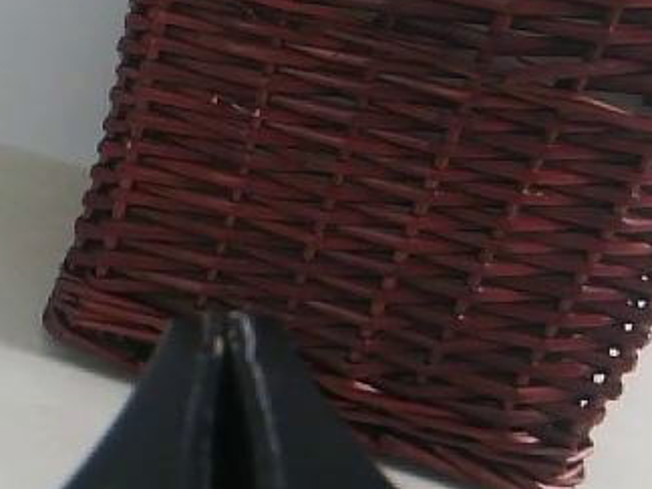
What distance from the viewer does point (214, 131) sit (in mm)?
432

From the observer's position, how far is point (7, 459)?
1.392 ft

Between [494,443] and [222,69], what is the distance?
0.22 m

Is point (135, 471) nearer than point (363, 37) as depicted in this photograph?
Yes

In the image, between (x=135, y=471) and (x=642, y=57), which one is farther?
(x=642, y=57)

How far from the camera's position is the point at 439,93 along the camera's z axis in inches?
16.26

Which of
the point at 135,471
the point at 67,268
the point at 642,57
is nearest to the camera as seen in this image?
the point at 135,471

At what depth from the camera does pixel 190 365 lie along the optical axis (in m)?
0.10

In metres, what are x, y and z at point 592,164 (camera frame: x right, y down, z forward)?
(0.109, -0.034, 0.425)

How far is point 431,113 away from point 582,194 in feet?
0.24

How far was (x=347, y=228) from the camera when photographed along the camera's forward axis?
1.462ft

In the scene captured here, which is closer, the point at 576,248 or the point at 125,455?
the point at 125,455

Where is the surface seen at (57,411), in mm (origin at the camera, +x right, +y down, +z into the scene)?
(-124, 77, 460)

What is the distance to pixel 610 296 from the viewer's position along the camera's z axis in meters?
0.46

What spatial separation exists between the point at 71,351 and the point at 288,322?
0.12m

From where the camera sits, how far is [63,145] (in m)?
0.68

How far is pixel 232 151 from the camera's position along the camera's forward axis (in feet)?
1.43

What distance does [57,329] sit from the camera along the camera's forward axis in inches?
19.21

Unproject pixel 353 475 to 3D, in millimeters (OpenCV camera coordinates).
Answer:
(2, 19, 85)

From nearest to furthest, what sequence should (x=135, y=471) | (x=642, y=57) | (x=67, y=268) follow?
(x=135, y=471)
(x=642, y=57)
(x=67, y=268)

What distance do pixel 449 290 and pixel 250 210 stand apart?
3.76 inches

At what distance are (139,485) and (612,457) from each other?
1.737 feet
